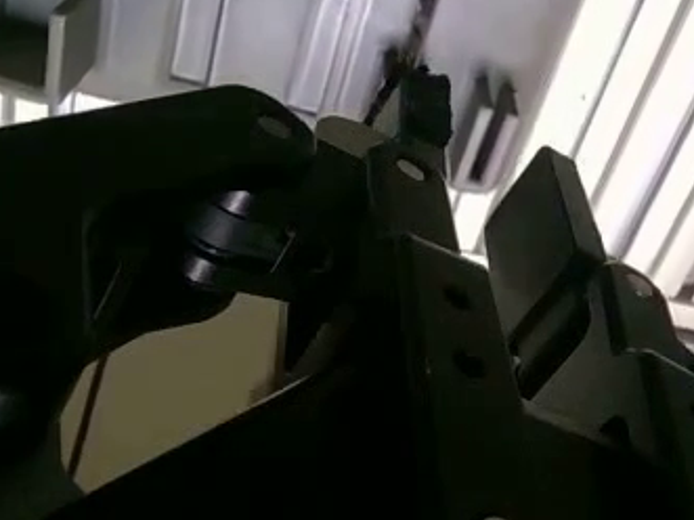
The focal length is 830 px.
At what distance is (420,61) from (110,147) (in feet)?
0.730

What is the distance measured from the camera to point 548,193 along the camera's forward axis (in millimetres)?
134

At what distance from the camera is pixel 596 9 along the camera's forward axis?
0.291 meters

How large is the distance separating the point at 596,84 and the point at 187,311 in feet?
0.816

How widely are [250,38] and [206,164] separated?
21.4 centimetres

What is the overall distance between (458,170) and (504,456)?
243 mm

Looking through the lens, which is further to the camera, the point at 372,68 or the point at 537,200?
the point at 372,68

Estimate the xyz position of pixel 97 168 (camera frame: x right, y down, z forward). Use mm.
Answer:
(-26, -10, 89)

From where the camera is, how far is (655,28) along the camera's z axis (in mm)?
293

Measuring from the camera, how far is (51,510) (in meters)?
0.069

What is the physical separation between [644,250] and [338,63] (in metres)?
0.159

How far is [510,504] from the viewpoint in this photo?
2.66 inches

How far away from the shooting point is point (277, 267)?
10.7 centimetres

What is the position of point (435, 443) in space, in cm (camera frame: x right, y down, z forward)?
(0.7, 1.5, 6.9)

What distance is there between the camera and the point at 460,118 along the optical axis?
0.310 metres

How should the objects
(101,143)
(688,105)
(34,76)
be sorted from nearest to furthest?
(101,143) → (34,76) → (688,105)

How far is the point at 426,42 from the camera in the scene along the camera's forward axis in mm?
295

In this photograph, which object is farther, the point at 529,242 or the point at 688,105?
the point at 688,105

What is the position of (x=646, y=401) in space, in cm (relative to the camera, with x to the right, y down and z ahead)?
(3.2, 1.5, 8.8)

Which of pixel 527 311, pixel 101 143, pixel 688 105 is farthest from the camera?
pixel 688 105

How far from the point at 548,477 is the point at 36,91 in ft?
0.808

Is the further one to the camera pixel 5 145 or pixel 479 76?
pixel 479 76

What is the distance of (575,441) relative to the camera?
0.085 metres
